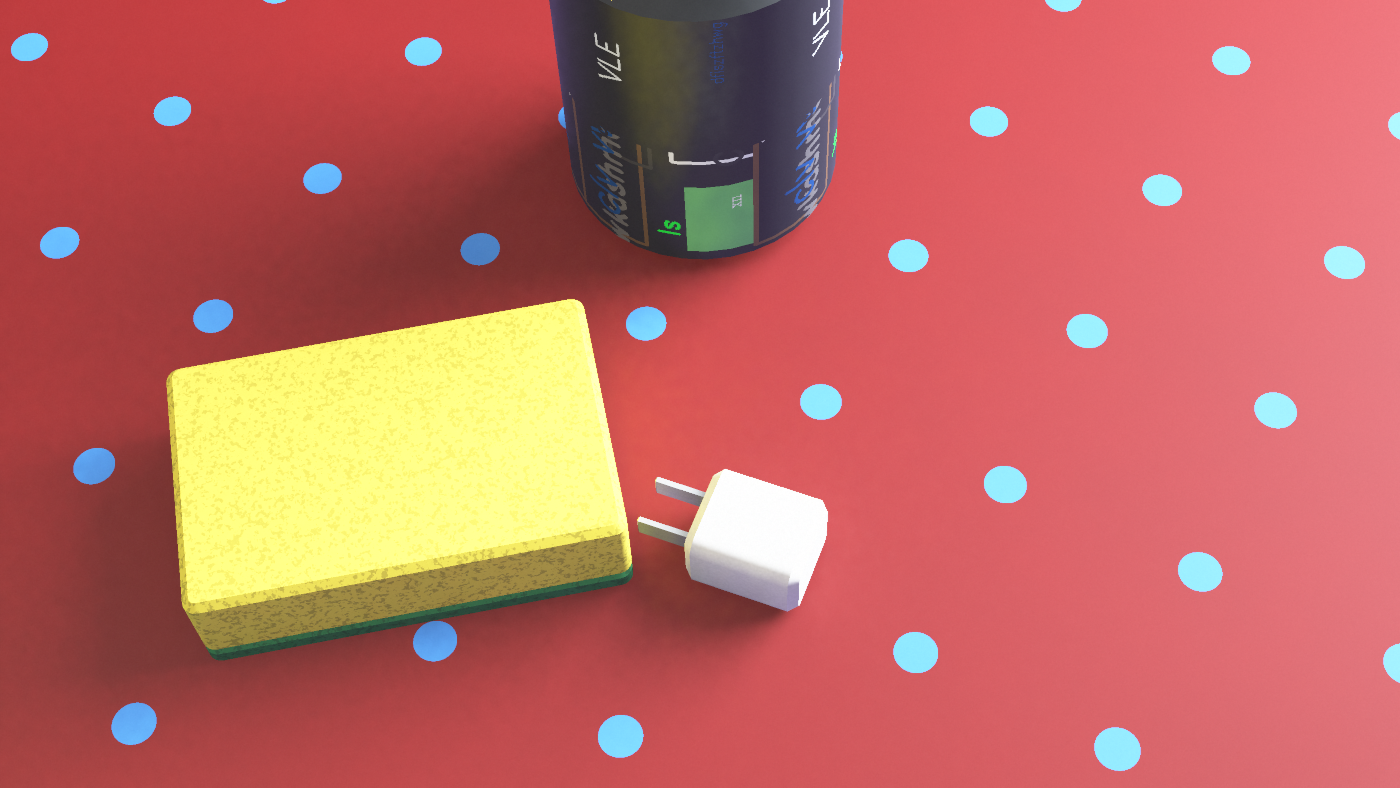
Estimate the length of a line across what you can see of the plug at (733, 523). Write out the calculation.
Real span ≈ 3.0 cm
Edges: (712, 585), (749, 477)
Span in pixels = √((749 - 712)² + (585 - 477)²) = 114 px
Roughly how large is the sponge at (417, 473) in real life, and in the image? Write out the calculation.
Real span ≈ 11.2 cm
Edges: (176, 519), (609, 438)
Span in pixels = √((609 - 176)² + (519 - 438)²) = 441 px
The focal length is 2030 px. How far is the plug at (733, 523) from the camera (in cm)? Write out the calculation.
Depth = focal length · real span / span in pixels = 2030 · 3.0 / 114 = 53.4 cm
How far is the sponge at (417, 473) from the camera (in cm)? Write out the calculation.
Depth = focal length · real span / span in pixels = 2030 · 11.2 / 441 = 51.6 cm
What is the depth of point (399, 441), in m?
0.527
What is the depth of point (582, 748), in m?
0.515
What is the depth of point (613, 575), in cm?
53.4
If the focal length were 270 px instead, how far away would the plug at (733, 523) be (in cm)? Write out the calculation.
Depth = focal length · real span / span in pixels = 270 · 3.0 / 114 = 7.1 cm
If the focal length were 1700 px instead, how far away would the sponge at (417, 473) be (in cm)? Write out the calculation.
Depth = focal length · real span / span in pixels = 1700 · 11.2 / 441 = 43.2 cm
